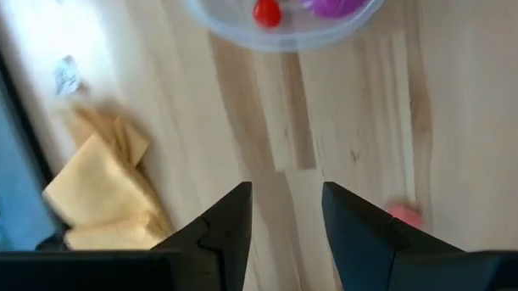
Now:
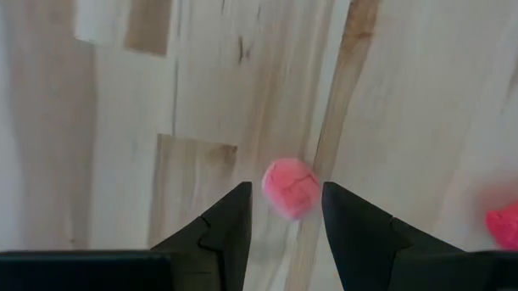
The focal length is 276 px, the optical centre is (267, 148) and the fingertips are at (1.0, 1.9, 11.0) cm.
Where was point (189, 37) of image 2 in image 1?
[325, 156]
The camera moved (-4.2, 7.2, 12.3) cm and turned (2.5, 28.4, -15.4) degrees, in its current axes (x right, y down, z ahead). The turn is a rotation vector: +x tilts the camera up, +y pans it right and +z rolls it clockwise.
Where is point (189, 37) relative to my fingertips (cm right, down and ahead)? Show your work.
Match in image 1: (325, 156)
Lens distortion: small
Without the rotation = (325, 156) rotated by (-2.5, -28.4, 15.4) degrees = (181, 165)
Shift in y = 165 - 37 = 128 px
Pixels from centre = 165 - 148 = 17 px
Depth = (focal length · move down - pixels from centre · move ahead) / shift = (276 · 7.2 - 17 · 12.3) / 128 = (1987.2 - 209.1) / 128 = 1778.1 / 128 = 13.9 cm
Right of the camera = (x - centre x) · depth / focal length = (189 - 267) · 13.9 / 276 = -3.9 cm
Down from the camera = (y - centre y) · depth / focal length = (37 - 148) · 13.9 / 276 = -5.6 cm
From the fingertips = (right, down, depth) - fingertips = (-3.9, -5.6, 13.9) - (1.0, 1.9, 11.0) = (-4.9, -7.5, 2.9) cm
Between the fingers? no
